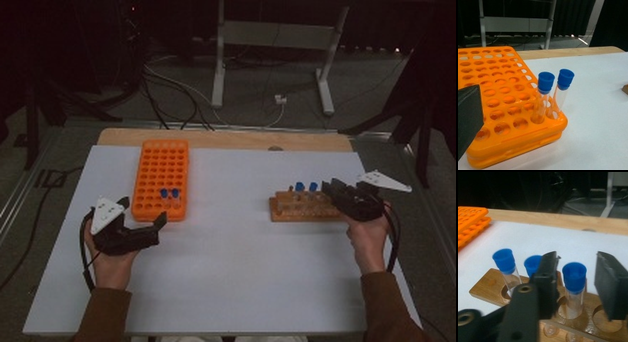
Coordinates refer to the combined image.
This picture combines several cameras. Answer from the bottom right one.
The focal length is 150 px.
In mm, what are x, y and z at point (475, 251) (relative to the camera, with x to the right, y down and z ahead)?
(-154, -14, 379)

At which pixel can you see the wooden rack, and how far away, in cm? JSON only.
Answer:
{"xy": [487, 290], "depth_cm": 16.1}

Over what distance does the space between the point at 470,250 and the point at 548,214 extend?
239mm

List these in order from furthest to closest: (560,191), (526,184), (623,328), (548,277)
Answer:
(560,191)
(526,184)
(623,328)
(548,277)

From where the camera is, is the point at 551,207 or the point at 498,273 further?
the point at 551,207

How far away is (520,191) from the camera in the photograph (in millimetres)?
1519

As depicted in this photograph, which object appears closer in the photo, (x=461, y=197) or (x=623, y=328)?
(x=623, y=328)

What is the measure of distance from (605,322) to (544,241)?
0.253 meters

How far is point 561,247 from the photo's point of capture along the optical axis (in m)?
0.318

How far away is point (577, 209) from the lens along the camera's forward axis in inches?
68.90

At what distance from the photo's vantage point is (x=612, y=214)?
149.1 centimetres

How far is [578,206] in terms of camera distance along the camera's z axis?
5.877ft

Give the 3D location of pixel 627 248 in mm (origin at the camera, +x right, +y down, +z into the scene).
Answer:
(158, -15, 271)

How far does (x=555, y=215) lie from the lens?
0.467 m

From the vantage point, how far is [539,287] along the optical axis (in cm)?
7.5

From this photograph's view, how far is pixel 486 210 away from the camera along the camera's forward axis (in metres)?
0.432

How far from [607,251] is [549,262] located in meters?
0.226

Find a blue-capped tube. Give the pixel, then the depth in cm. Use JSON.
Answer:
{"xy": [574, 289], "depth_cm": 9.4}

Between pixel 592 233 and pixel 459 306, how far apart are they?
0.932 ft
